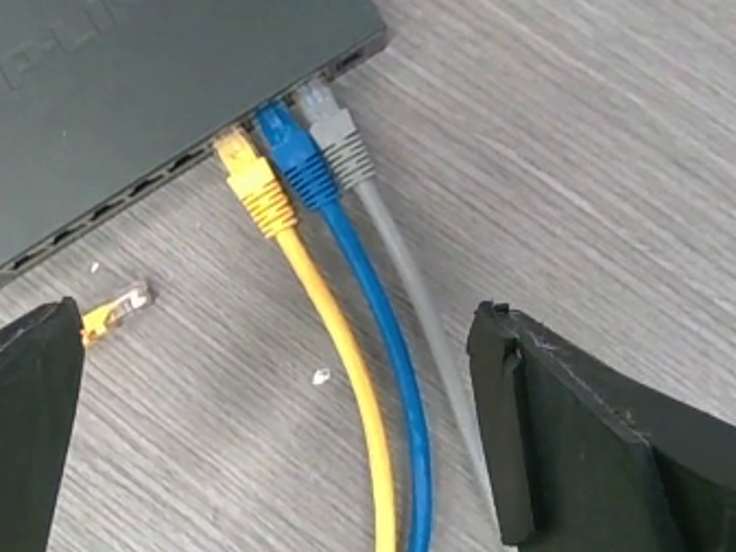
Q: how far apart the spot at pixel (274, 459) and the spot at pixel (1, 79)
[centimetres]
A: roughly 14.3 cm
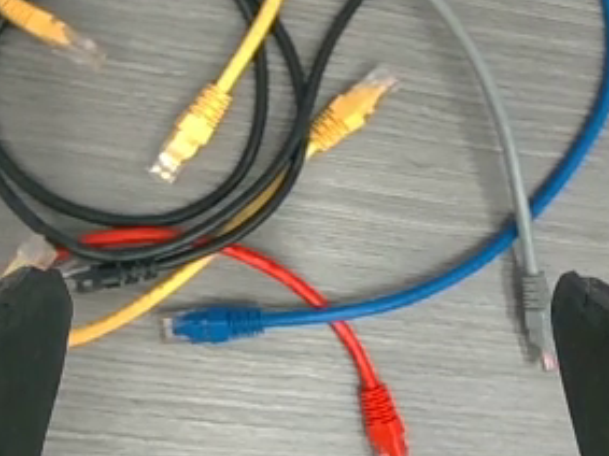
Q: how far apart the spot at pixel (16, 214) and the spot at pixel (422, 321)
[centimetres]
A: roughly 17.0 cm
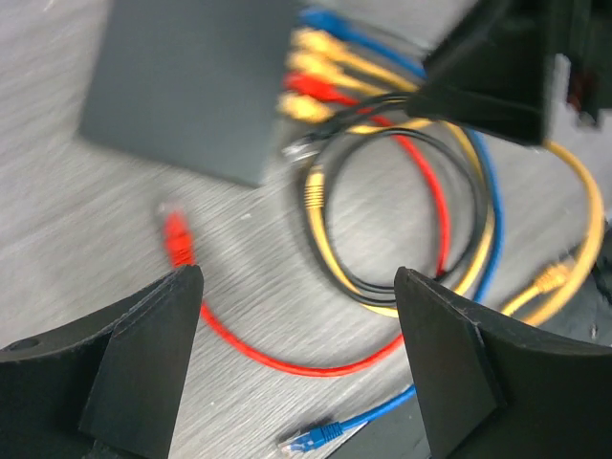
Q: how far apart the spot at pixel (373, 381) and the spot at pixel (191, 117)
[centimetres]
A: roughly 21.4 cm
